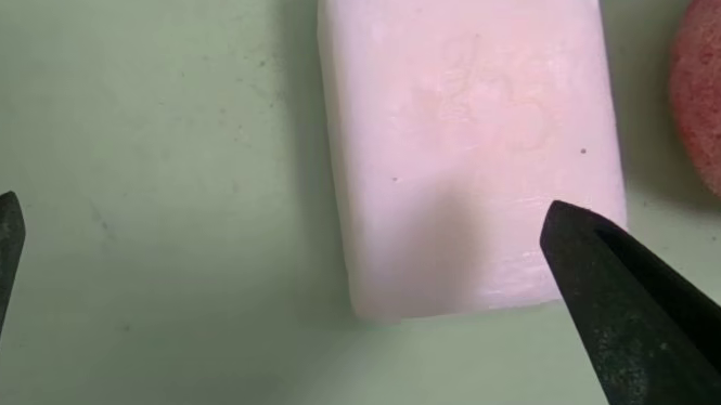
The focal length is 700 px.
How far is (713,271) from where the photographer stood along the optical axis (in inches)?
7.60

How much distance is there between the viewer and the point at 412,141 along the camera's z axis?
6.12 inches

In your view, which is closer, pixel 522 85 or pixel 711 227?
pixel 522 85

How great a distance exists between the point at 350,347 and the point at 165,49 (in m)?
0.089

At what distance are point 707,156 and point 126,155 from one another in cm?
13.3

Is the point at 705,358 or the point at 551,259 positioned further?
the point at 551,259

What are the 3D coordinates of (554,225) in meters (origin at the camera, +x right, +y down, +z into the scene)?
(0.032, 0.004, 0.126)

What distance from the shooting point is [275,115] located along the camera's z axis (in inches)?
7.03

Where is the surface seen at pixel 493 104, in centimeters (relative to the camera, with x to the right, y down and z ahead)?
(2.7, -2.1, 15.9)

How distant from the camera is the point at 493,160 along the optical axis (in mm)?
158

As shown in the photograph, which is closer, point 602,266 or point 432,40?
point 602,266

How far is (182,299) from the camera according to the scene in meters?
0.171

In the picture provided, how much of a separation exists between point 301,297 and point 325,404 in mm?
28

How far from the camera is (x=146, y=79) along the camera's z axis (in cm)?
17.4

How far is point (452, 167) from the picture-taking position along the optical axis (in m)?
0.156

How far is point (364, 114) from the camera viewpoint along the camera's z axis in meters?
0.154

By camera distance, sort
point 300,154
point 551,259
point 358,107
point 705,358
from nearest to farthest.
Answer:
1. point 705,358
2. point 551,259
3. point 358,107
4. point 300,154

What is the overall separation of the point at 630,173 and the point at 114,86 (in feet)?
0.435

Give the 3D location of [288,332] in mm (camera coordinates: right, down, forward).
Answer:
(-18, 33, 175)

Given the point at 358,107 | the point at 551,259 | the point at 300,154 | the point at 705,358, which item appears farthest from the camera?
the point at 300,154

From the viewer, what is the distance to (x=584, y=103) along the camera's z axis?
16.2 centimetres

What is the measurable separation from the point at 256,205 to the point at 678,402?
109 mm

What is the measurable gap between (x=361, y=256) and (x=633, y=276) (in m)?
0.061
